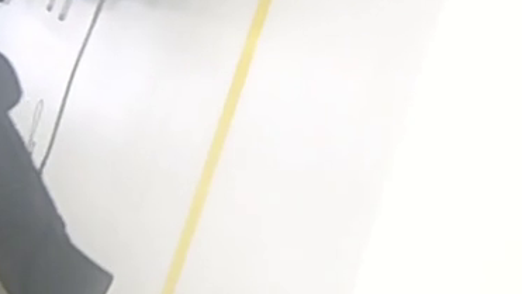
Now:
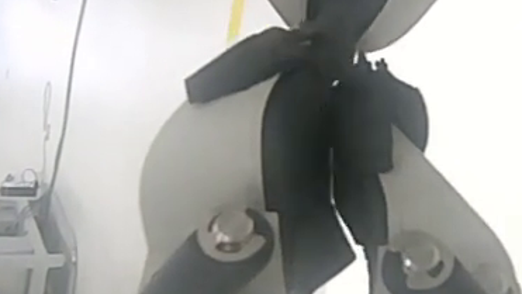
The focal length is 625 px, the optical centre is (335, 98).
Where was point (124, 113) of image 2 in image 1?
[114, 140]
